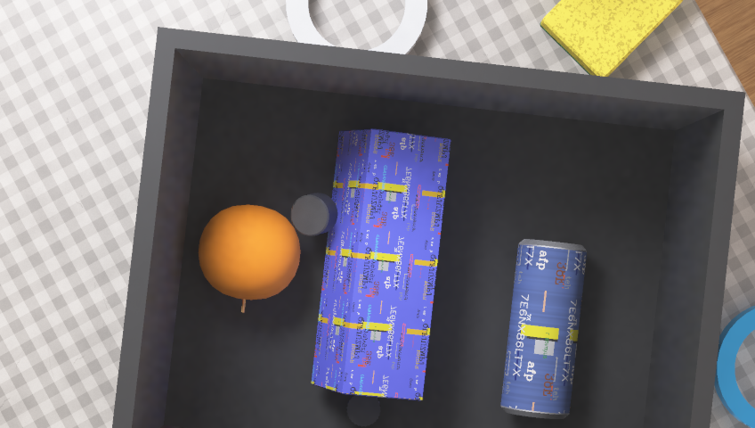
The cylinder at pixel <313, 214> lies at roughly 4.9 feet from the camera.
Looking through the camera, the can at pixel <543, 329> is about 4.9 feet away.
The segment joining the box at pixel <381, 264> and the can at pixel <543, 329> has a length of 0.4 feet.
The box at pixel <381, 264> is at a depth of 4.8 feet.
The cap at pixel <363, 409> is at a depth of 5.0 feet.
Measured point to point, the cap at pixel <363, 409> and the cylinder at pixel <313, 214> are 0.5 feet apart.
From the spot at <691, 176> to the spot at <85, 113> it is 1.6 feet.
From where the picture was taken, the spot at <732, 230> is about 5.1 feet away.
